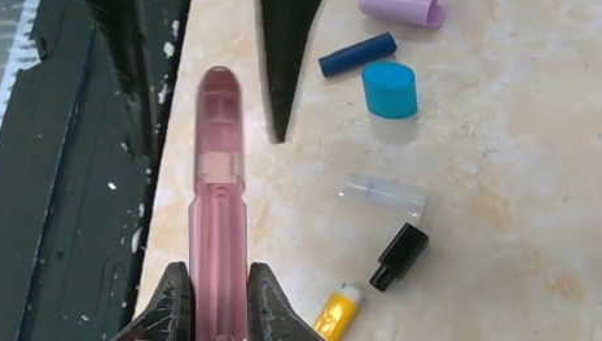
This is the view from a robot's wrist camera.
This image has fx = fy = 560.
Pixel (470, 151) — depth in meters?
Roughly 0.289 meters.
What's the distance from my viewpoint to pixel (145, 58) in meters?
Roughly 0.127 meters.
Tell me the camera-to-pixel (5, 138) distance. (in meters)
Roughly 0.349 meters.
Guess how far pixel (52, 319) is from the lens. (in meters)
Roughly 0.296 meters.
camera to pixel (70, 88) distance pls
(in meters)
Roughly 0.353 meters.
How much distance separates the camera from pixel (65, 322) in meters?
Roughly 0.294 meters.
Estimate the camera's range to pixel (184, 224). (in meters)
Roughly 0.306 meters.
